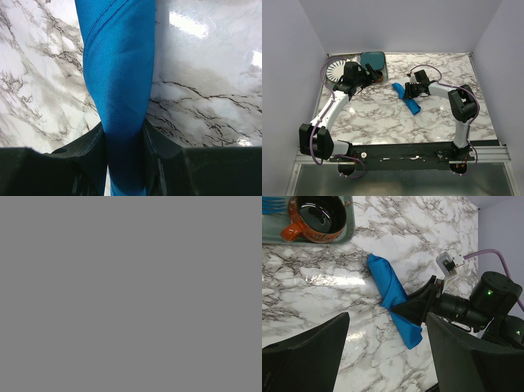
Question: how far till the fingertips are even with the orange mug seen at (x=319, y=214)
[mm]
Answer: About 202 mm

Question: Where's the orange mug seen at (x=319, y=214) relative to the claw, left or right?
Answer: Left

